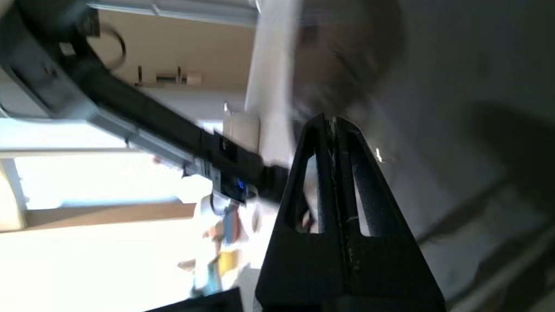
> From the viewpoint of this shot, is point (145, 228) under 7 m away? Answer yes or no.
yes
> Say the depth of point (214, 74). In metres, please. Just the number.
2.98
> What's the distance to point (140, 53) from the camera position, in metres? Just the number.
2.78
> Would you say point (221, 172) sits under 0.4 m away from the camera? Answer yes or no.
no
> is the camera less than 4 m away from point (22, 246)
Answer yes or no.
yes
